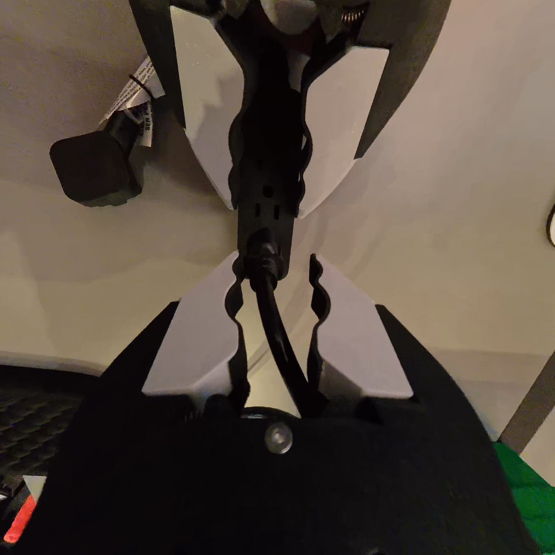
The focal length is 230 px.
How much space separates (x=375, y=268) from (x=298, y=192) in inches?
3.92

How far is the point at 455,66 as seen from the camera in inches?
6.07

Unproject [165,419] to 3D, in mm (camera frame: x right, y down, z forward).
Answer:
(-27, 34, 56)

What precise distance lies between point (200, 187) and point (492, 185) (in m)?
0.226

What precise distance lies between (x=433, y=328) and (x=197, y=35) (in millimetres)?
270

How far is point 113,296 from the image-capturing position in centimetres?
19.5

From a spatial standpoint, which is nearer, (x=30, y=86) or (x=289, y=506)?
(x=289, y=506)

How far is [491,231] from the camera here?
0.647 feet

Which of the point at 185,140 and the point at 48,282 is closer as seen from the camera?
the point at 185,140

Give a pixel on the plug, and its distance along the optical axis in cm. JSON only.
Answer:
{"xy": [264, 252], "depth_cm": 14.0}

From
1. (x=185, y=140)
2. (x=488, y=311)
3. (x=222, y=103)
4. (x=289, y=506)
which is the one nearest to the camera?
(x=289, y=506)

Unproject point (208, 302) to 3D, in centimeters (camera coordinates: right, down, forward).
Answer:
(-2.7, 1.0, 9.2)

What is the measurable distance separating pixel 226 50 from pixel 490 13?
0.603ft

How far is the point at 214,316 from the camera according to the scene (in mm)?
86

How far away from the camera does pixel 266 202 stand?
155 millimetres

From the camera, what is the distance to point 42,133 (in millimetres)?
152

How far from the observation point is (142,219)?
175 millimetres

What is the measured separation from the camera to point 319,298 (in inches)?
4.04

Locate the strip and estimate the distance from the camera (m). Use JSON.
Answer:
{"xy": [264, 216], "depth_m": 0.158}
